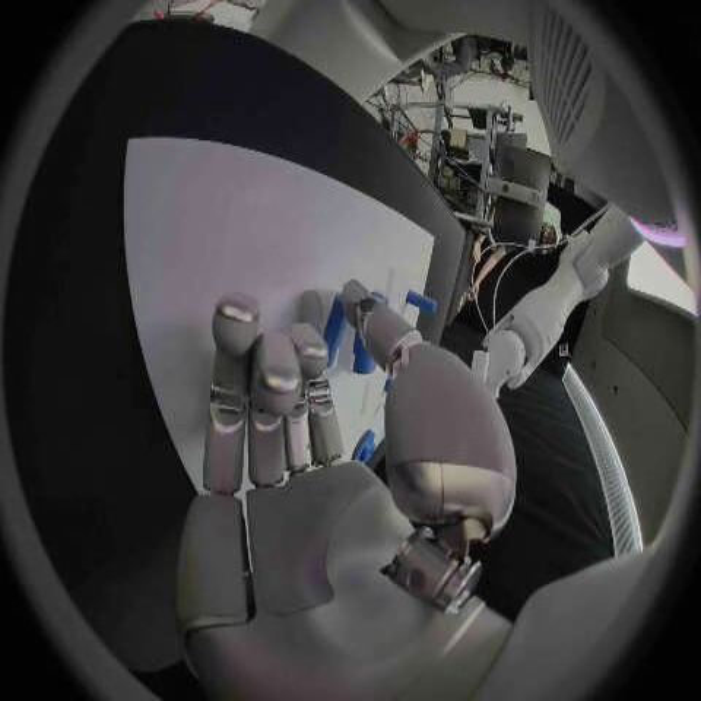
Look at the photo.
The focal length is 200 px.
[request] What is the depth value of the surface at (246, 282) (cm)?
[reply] 10.3 centimeters
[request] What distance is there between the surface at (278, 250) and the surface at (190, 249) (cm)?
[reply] 5.3 centimeters
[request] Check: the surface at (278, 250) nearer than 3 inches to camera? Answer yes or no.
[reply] no
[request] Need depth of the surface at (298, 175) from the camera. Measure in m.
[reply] 0.107 meters
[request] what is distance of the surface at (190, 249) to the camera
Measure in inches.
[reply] 2.9 inches
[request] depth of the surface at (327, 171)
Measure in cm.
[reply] 12.2 centimeters
